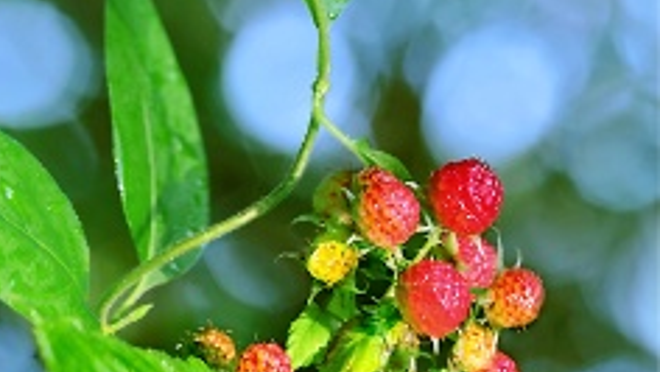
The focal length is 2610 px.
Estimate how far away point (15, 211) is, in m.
0.389
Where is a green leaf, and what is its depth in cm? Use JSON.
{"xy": [152, 127], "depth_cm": 46.4}
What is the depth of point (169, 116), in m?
0.469
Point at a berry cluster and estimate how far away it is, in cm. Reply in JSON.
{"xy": [398, 297], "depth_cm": 39.0}
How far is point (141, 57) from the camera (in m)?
0.470
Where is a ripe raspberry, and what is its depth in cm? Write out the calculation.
Location: (465, 197)
Opposite edges: (446, 166), (488, 227)
Span in the image = sqrt((488 - 446)^2 + (227 - 166)^2) = 74 px
Physical span: about 1.2 cm
Distance = focal length * physical span / span in the image = 2610 * 1.2 / 74 = 42.3 cm
